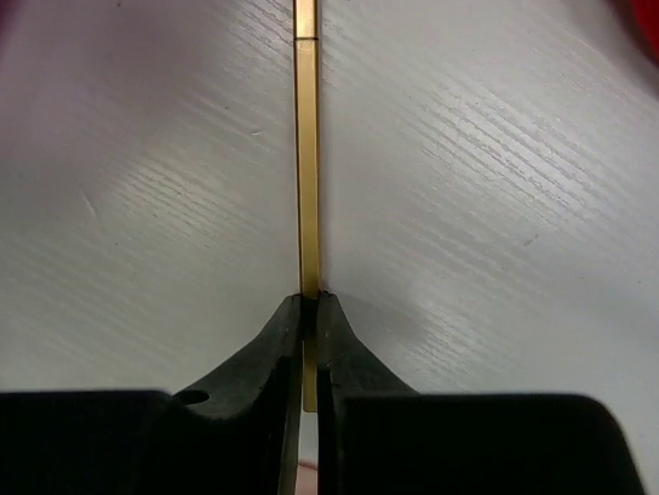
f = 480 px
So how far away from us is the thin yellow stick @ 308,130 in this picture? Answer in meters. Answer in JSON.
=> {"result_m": 0.132}
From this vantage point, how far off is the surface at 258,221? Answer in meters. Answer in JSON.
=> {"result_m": 0.141}
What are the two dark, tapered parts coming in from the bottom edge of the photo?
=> gripper fingers
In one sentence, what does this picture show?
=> A black two-fingered gripper holds a thin gold-coloured stick over a pale surface with a wood-grain texture.
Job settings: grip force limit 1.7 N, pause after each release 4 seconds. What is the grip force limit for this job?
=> 1.7 N
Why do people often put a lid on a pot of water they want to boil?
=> The lid traps heat, so the water boils sooner.
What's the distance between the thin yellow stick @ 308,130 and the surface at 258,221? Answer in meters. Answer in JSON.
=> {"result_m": 0.030}
